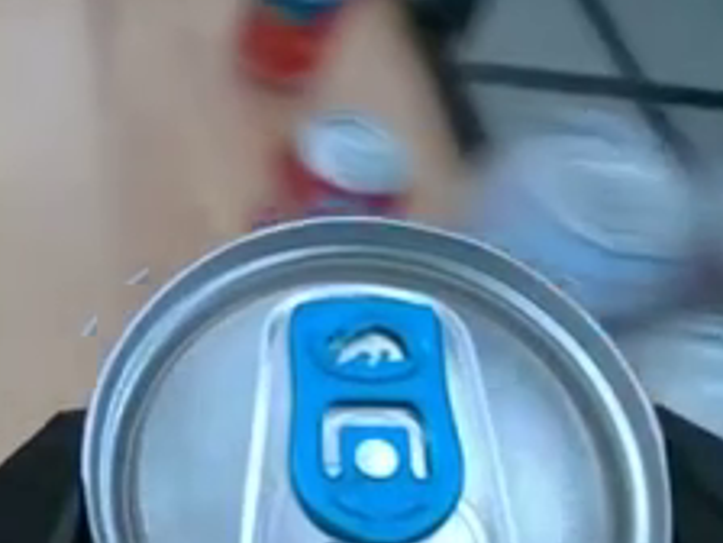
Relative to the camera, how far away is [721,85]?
102.58 inches

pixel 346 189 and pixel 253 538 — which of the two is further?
pixel 346 189

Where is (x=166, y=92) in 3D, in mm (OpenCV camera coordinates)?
(-125, -113, 658)

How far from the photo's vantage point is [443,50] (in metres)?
0.772

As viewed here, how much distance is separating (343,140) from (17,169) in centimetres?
19.9

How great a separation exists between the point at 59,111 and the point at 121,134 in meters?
0.039

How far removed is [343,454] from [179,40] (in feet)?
2.093

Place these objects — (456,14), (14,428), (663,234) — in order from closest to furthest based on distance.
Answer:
(663,234)
(14,428)
(456,14)

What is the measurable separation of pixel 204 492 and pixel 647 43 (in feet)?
8.789

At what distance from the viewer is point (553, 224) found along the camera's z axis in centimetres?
28.4

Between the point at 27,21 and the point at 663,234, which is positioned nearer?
the point at 663,234

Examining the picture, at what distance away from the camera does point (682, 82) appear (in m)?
2.554

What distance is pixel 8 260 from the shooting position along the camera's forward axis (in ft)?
1.749

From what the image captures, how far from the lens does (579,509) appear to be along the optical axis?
94 mm

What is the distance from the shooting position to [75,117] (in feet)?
2.019

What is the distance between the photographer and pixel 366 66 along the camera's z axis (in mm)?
748

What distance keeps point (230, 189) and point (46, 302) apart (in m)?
0.144

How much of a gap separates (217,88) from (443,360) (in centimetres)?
60.1

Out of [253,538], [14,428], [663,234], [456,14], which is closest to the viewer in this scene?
[253,538]

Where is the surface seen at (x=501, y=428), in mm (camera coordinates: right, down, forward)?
(12, 14, 95)

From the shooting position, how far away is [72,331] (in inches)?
20.48

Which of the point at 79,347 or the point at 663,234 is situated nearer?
the point at 663,234

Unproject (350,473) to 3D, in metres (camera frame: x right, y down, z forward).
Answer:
(-0.001, 0.017, 0.088)
